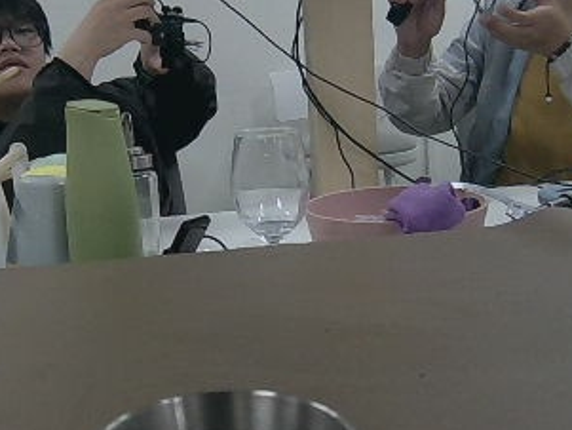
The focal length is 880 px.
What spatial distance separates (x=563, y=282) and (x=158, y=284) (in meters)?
0.296

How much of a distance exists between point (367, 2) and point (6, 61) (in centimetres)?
61.1

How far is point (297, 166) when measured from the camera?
0.842 metres

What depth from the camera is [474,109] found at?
185.4cm

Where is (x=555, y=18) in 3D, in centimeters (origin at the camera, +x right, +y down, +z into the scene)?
(43.5, -31.7, 147.0)

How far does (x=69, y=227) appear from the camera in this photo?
2.686 ft

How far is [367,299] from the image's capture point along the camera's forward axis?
2.013ft

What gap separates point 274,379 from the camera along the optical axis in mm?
486

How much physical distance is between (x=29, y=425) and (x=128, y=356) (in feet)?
0.319

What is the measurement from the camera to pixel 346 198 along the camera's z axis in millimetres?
1046

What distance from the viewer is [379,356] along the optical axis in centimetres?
51.0

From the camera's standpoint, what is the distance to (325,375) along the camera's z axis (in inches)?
19.12

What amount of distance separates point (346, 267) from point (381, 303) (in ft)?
0.309

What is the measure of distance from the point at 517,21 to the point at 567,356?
3.564ft

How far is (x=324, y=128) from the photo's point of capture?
1.377 metres

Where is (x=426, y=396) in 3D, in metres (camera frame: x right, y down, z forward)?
(0.072, 0.093, 0.454)

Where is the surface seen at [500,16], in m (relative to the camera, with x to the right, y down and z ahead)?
(0.353, -0.327, 1.496)
